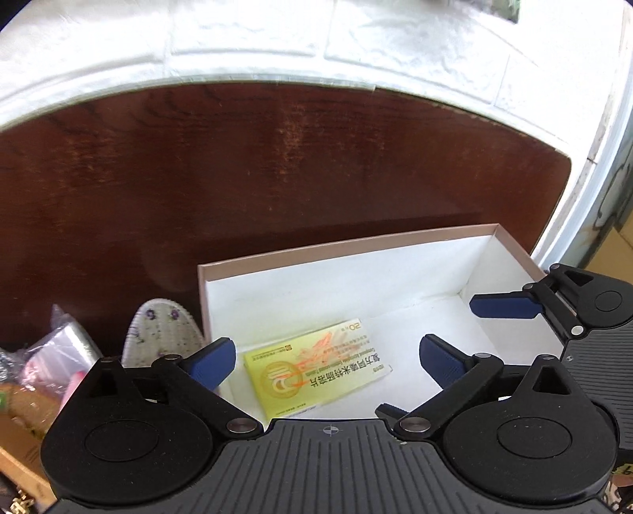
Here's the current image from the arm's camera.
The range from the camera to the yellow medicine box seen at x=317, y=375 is 25 cm.
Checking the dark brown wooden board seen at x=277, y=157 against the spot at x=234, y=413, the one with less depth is the spot at x=234, y=413.
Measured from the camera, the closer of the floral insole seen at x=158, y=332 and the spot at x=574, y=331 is the spot at x=574, y=331.
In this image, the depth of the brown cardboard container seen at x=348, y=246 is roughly 23 cm.
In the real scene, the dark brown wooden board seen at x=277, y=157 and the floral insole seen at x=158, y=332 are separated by 14 cm, point to point.
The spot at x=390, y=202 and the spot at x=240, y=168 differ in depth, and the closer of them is the spot at x=240, y=168.
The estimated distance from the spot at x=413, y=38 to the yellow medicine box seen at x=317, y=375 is 29 cm.
